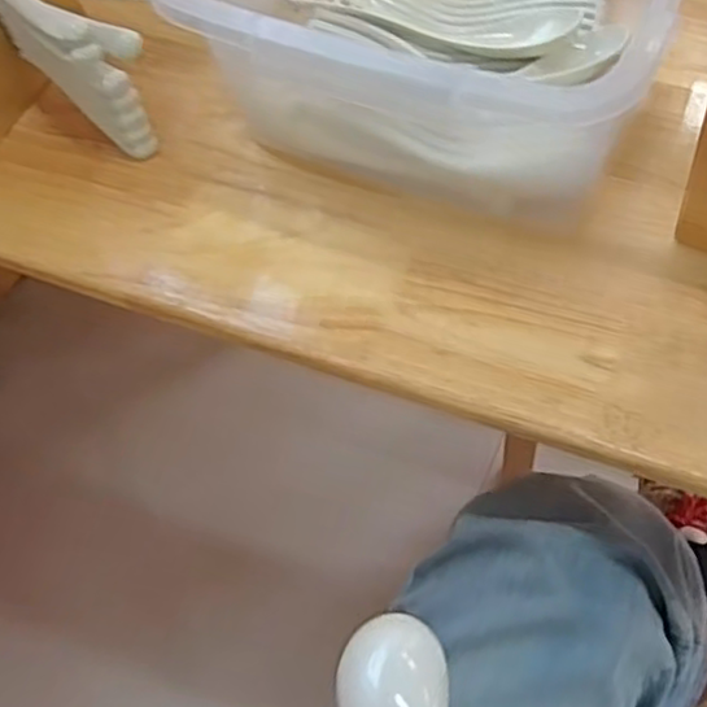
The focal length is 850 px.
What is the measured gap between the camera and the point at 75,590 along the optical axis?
1269 mm

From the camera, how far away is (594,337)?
40.9cm

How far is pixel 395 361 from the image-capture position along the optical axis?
1.373 ft

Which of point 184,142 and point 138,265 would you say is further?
point 184,142

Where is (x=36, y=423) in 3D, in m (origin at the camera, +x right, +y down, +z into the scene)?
(-0.409, 0.086, 1.272)

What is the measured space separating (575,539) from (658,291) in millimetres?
137

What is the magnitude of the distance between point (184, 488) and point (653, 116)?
99.0 cm

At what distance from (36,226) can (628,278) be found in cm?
31.0

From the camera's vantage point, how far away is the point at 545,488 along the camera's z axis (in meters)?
0.469

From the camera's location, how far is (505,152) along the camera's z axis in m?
0.426

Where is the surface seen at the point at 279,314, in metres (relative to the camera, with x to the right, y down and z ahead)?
(-0.034, -0.021, 0.444)

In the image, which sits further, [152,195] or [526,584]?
[152,195]

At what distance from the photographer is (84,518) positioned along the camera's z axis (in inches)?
50.45

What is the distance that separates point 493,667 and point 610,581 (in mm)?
74

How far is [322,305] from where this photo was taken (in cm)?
44.3

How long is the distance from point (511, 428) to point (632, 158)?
0.174m

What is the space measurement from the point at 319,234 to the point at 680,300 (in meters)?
0.194

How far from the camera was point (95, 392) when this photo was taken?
128.7 cm

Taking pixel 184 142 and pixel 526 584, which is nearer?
pixel 526 584

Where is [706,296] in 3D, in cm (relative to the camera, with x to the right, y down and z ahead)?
(18.0, -2.9, 40.8)

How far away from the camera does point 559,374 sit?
403 millimetres
